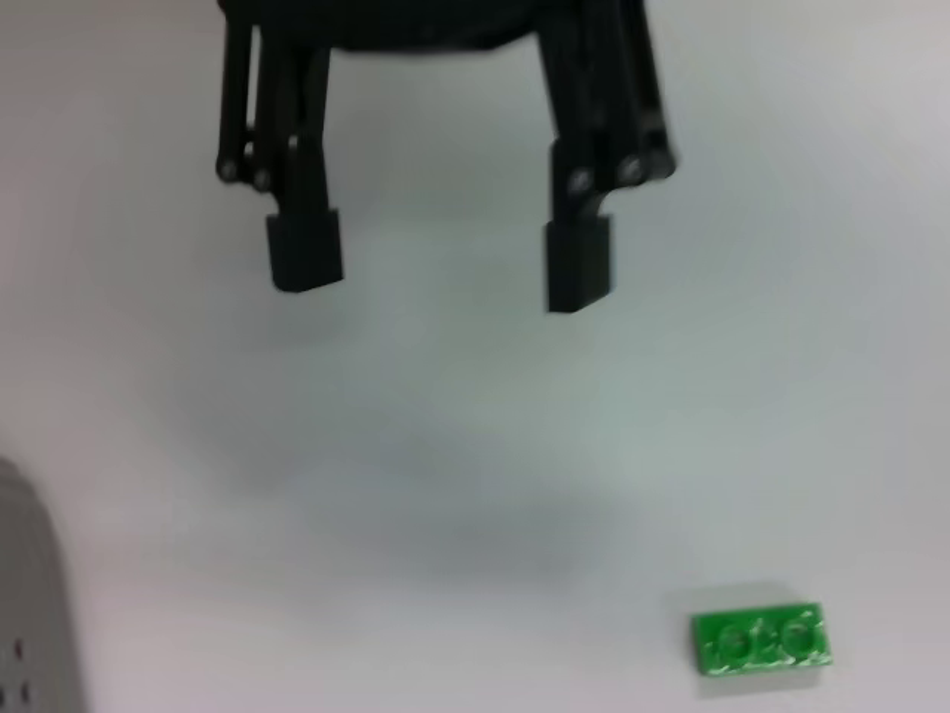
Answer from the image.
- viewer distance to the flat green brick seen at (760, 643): 23.0 cm
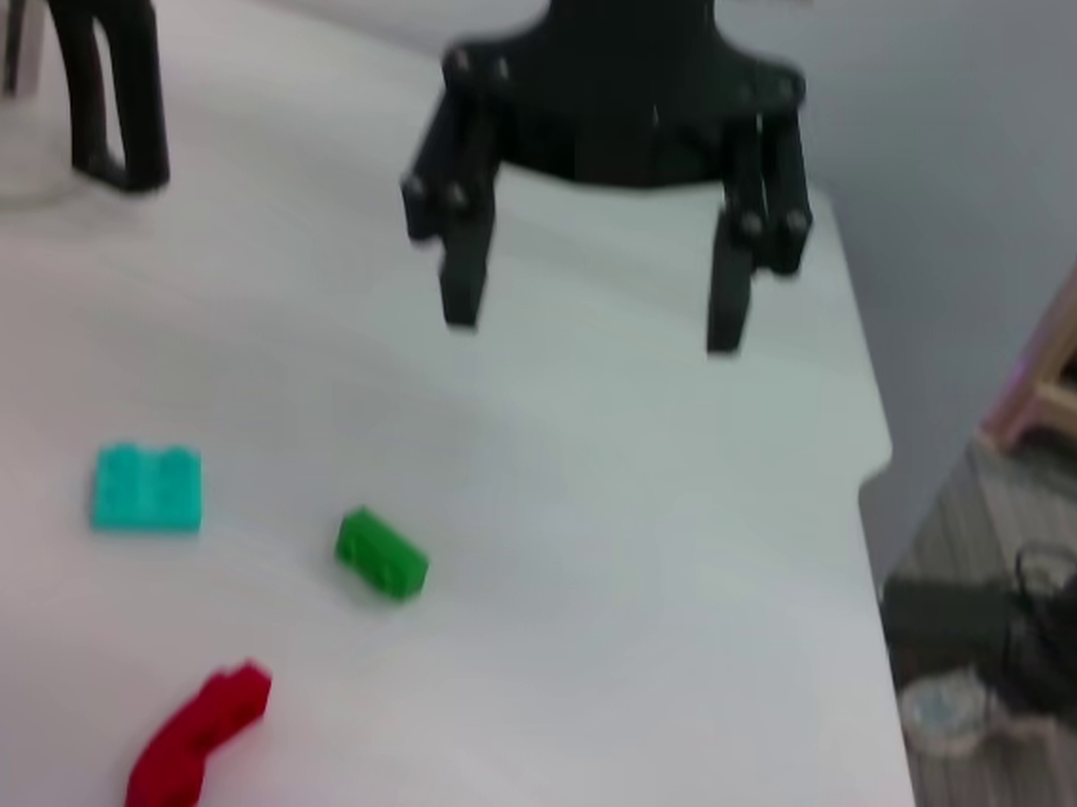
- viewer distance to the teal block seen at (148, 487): 36.3 cm
